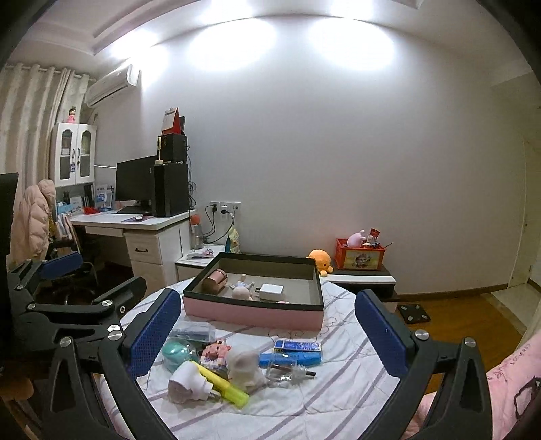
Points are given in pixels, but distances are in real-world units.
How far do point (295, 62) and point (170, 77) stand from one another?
3.660ft

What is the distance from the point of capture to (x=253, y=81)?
1.298m

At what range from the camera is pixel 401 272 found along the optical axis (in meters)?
1.475

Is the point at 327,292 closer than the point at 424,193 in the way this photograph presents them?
Yes

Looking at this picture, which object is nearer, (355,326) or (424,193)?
(355,326)

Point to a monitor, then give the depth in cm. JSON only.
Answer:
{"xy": [133, 181], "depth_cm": 147.0}

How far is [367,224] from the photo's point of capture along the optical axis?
1438 millimetres

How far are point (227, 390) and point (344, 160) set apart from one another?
147.9 cm

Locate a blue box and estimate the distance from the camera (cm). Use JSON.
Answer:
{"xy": [297, 346], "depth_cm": 30.7}

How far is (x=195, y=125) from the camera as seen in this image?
1.452 meters

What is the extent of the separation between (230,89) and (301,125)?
2.098 ft

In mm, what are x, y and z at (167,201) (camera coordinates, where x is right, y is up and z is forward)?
(-668, 210, 1290)

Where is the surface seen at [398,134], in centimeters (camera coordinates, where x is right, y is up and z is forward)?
(100.3, 74.6, 122.6)

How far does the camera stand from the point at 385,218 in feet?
4.595

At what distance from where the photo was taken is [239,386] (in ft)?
0.727

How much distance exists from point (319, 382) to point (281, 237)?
1.339 metres

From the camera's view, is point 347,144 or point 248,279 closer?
point 248,279

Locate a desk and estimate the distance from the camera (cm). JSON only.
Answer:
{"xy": [135, 222], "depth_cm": 118.2}

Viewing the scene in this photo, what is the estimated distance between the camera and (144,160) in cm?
141.5

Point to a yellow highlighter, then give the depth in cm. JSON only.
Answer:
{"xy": [223, 384], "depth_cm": 21.7}

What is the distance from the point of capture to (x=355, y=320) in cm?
37.7

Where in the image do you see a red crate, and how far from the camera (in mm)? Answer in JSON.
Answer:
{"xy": [360, 259], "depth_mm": 1290}

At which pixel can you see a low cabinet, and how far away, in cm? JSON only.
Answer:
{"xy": [358, 279], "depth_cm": 118.0}
